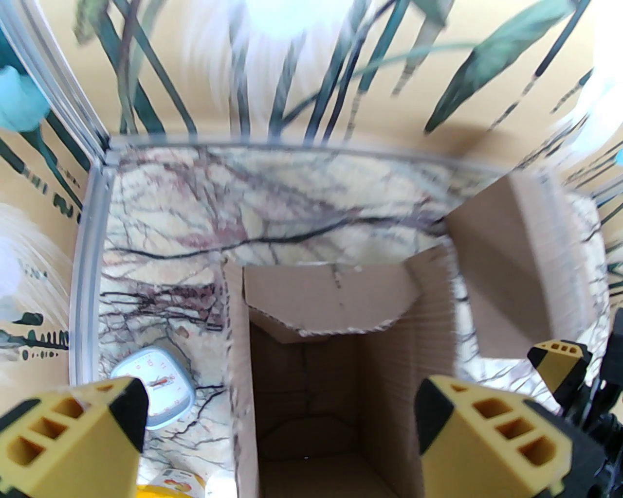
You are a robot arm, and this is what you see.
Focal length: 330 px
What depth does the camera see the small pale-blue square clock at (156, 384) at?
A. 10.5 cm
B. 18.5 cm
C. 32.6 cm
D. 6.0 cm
C
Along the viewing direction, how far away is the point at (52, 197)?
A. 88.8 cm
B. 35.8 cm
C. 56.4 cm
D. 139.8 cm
B
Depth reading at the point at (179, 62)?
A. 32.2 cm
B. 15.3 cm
A
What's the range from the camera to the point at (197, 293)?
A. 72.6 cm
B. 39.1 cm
B
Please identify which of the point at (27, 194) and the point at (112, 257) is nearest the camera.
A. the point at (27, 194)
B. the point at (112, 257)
A
